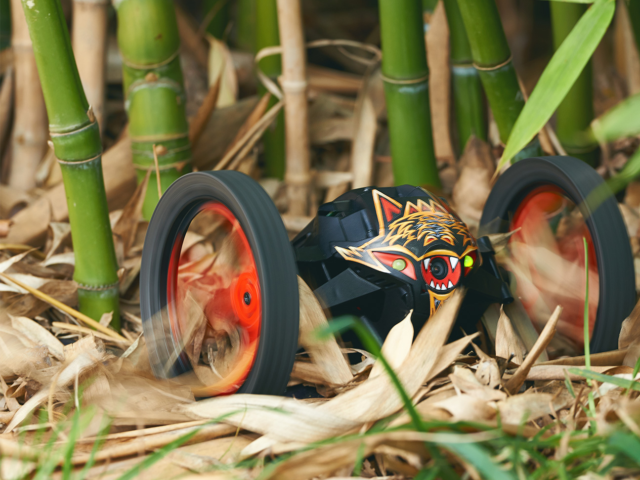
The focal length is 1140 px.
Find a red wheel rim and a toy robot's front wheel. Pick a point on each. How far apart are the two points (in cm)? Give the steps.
Red wheel rim: pixel (215, 299), depth ≈ 57.4 cm
Toy robot's front wheel: pixel (220, 286), depth ≈ 57.4 cm
Difference in the image plane ≈ 0.7 cm
Depth difference = 57.4 - 57.4 = 0.0 cm
Total distance = sqrt(difference in the image plane^2 + depth difference^2) = sqrt(0.7^2 + 0.0^2) = 0.7 cm
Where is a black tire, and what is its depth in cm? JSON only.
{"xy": [265, 259], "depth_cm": 49.3}
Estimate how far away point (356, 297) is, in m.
0.537
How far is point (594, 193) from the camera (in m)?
0.548
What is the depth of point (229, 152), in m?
0.726
